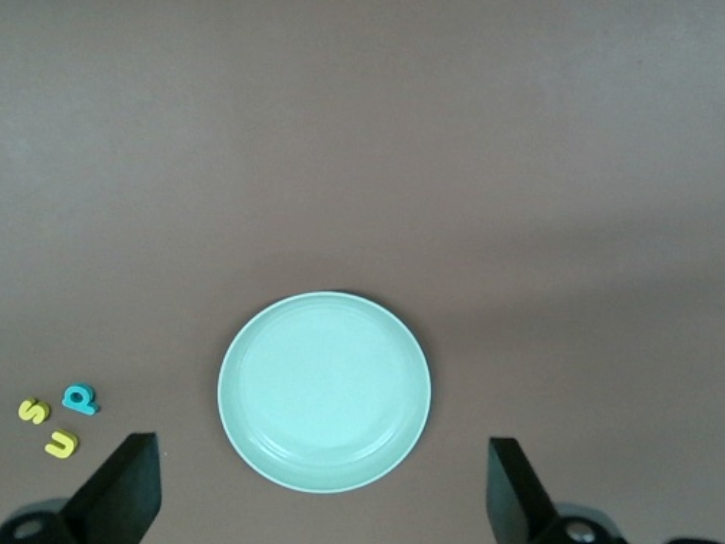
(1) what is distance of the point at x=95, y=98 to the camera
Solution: 49.0 centimetres.
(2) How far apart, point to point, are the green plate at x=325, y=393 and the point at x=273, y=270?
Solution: 12.9 centimetres.
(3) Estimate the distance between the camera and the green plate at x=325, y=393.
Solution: 54.6 centimetres.
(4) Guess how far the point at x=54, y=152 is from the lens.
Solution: 49.8 centimetres.
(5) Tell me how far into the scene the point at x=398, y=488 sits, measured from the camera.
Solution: 57.3 centimetres.
